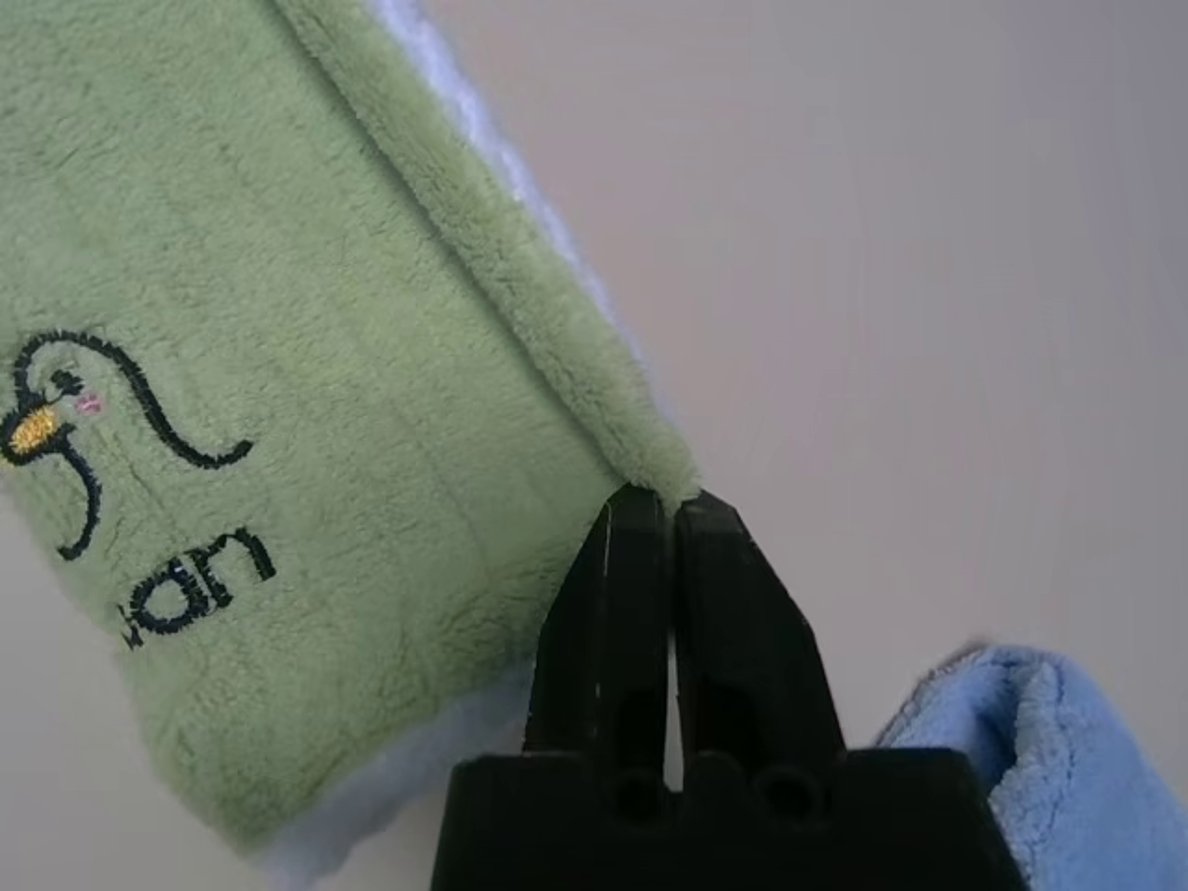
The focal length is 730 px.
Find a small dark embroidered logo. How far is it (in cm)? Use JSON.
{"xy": [142, 617], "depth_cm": 11.4}
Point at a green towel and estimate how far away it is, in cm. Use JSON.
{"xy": [327, 409], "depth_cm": 12.5}
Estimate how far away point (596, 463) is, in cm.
13.8
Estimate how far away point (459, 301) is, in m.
0.13
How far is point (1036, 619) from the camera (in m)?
0.23
